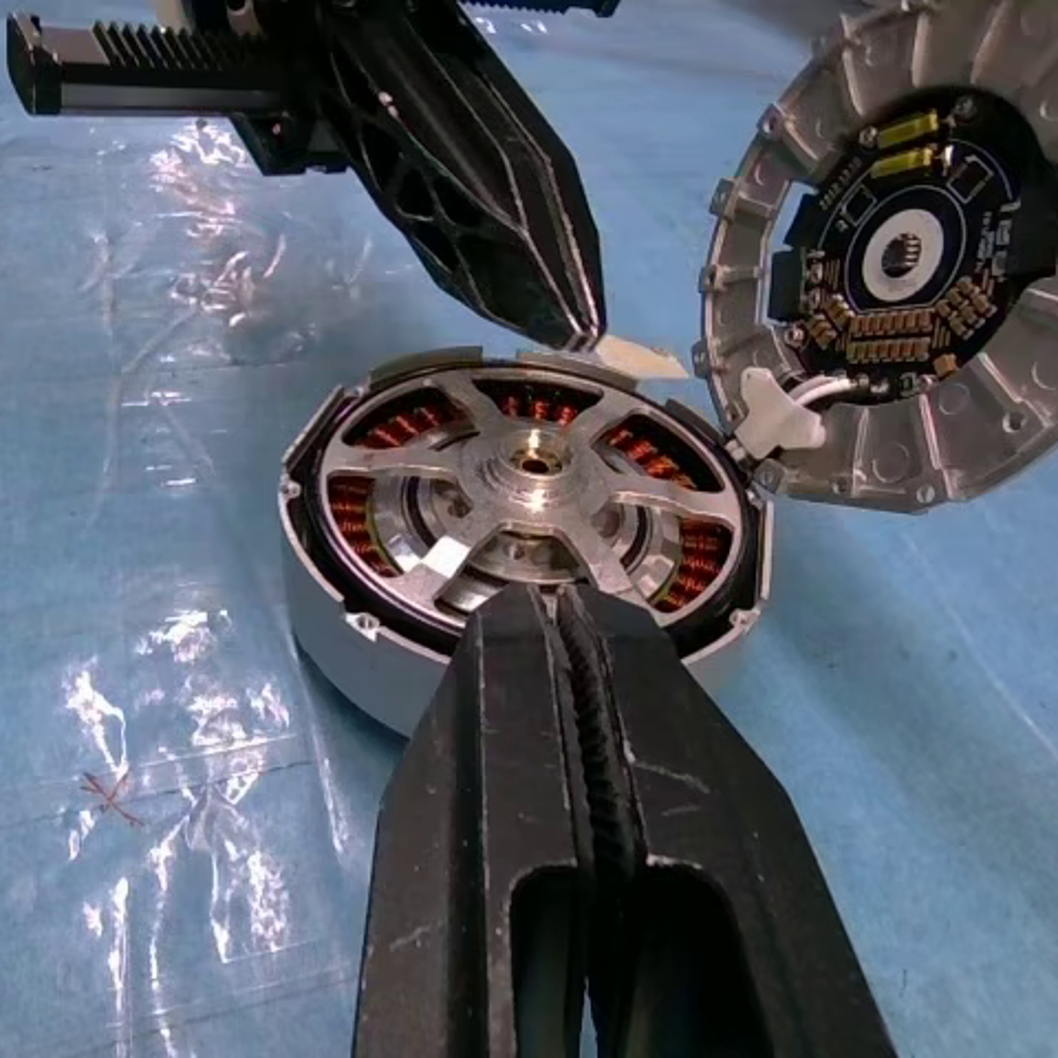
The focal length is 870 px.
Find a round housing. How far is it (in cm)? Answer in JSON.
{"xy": [452, 479], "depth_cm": 15.5}
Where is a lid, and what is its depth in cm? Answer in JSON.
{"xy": [948, 303], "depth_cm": 14.1}
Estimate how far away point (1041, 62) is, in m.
0.125
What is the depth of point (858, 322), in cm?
15.6
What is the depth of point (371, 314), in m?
0.273
